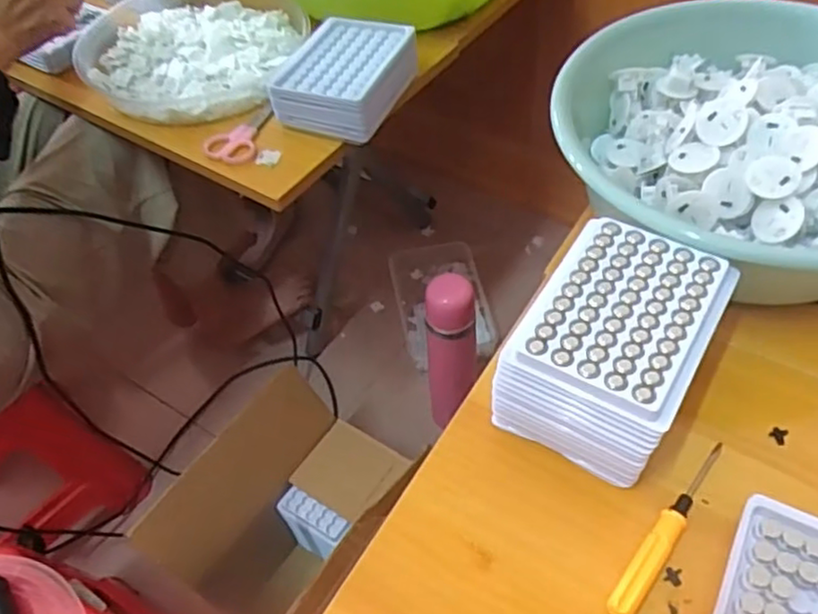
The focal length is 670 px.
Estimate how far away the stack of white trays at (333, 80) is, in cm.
63.9
